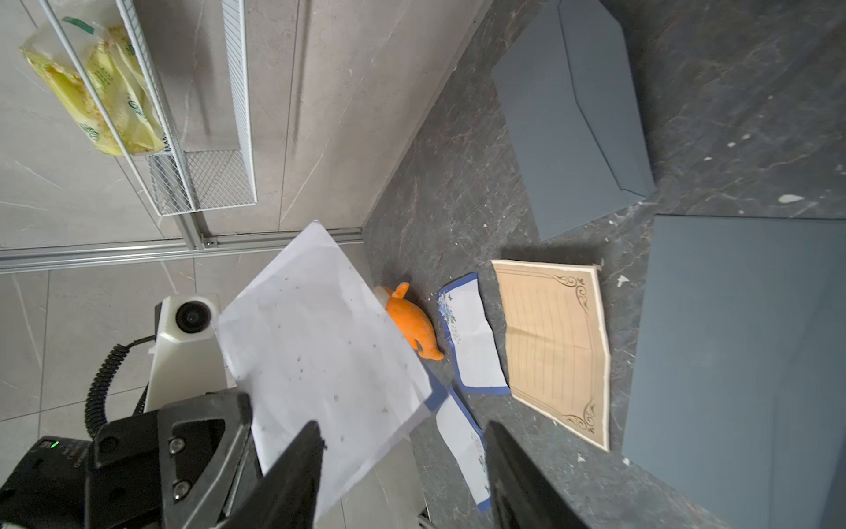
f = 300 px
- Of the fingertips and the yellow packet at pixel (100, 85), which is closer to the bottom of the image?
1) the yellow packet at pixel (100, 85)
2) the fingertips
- 2
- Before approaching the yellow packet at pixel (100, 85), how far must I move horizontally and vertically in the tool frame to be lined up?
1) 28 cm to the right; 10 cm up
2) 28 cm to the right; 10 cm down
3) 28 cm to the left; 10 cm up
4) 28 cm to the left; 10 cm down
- 3
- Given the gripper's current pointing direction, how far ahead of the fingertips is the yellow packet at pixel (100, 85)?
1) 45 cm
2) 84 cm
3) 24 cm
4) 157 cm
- 3
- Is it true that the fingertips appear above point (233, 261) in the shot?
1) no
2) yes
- 1
